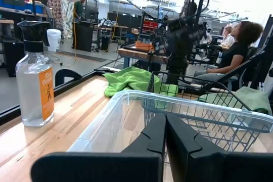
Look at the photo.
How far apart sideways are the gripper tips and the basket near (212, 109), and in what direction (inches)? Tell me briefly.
Something like 3.3 inches right.
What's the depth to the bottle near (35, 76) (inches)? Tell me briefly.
The camera is 12.9 inches from the bottle near (35, 76).
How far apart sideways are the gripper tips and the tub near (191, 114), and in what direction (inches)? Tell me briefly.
That's 2.1 inches right.
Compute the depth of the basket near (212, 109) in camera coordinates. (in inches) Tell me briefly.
The basket near (212, 109) sits about 10.1 inches away.
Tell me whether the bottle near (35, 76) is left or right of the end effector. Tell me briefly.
Pretty sure it's left.
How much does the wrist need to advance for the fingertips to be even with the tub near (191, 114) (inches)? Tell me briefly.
5.4 inches in the pointing direction.
